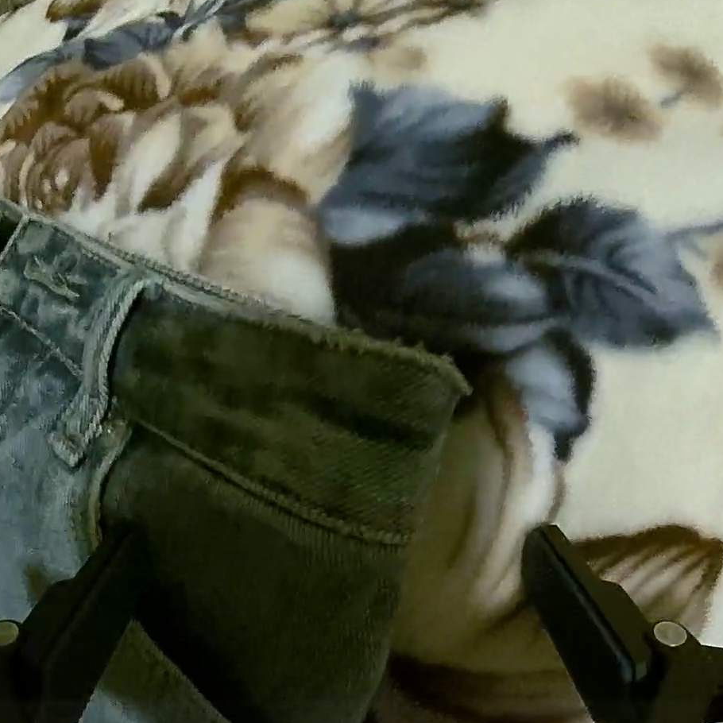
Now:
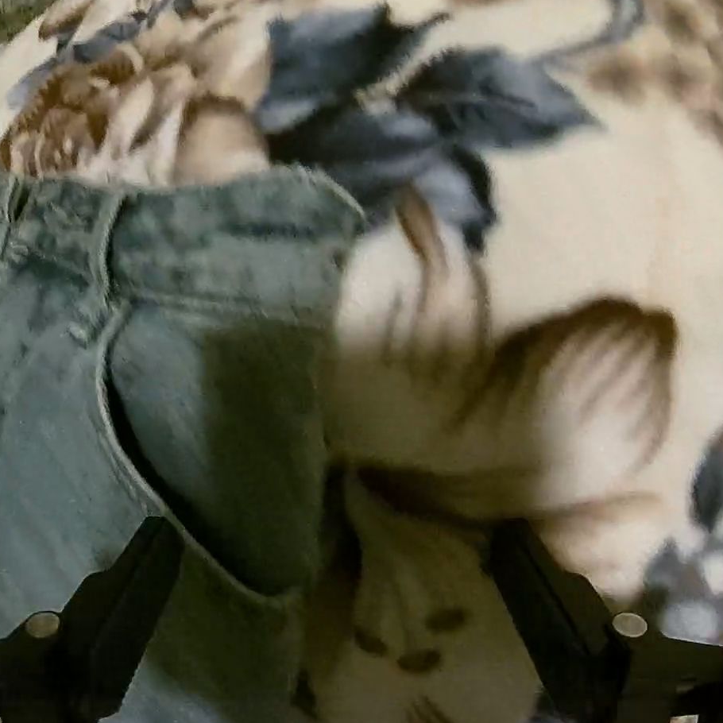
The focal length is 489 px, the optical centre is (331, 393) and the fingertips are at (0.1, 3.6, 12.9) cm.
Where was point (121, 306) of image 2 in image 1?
[119, 431]
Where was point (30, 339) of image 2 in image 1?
out of view
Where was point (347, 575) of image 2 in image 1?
out of view
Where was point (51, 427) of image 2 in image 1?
[27, 548]
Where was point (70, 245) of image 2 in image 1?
[54, 320]
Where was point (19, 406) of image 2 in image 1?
out of view
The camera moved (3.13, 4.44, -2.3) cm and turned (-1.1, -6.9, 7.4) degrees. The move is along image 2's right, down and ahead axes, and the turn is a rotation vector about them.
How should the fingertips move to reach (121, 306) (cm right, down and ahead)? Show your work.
In image 1: (119, 431)
Lens distortion: large, but it mostly cancels out here
With the camera's turn undone = (119, 431) rotated by (1.1, 6.9, -7.4) degrees = (192, 442)
Shift in y = 442 - 306 = 136 px
Pixels from centre = 442 - 393 = 49 px
Depth = (focal length * move down - pixels from centre * move ahead) / shift = (489 * 4.44 - 49 * (-2.3)) / 136 = (2171.16 - (-112.7)) / 136 = 2283.86 / 136 = 16.8 cm
Right of the camera ≈ -7.8 cm
Down from the camera ≈ -3.2 cm
From the fingertips = (right, down, depth) - fingertips = (-7.8, -3.2, 16.8) - (0.1, 3.6, 12.9) = (-7.9, -6.8, 3.9) cm
Would closing now pinch that exact spot? no
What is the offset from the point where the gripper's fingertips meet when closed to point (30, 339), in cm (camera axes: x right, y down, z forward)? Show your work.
In image 1: out of view, so can't triangulate
Estimated depth ≈ 17.2 cm
Right of the camera ≈ -12.3 cm
Down from the camera ≈ -2.2 cm
From the fingertips = (right, down, depth) - fingertips = (-12.3, -2.2, 17.2) - (0.1, 3.6, 12.9) = (-12.4, -5.8, 4.3) cm
Would closing now pinch that exact spot? no
